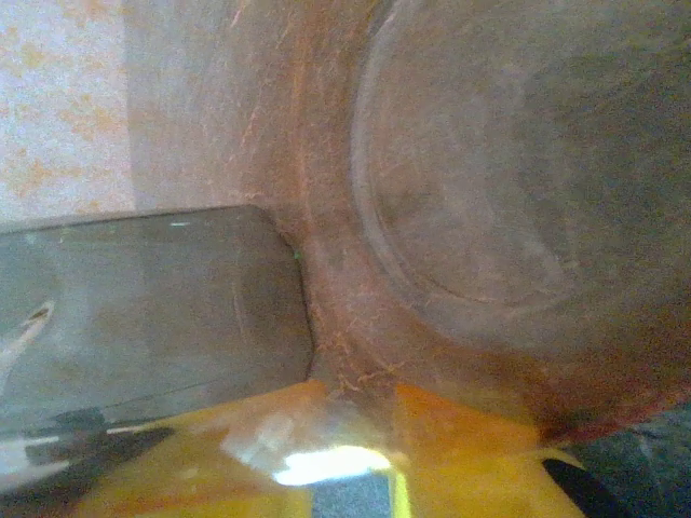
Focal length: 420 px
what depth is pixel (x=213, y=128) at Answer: 21.2cm.
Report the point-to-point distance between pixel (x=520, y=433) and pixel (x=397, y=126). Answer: 7.0cm.
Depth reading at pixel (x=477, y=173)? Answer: 8.2cm.
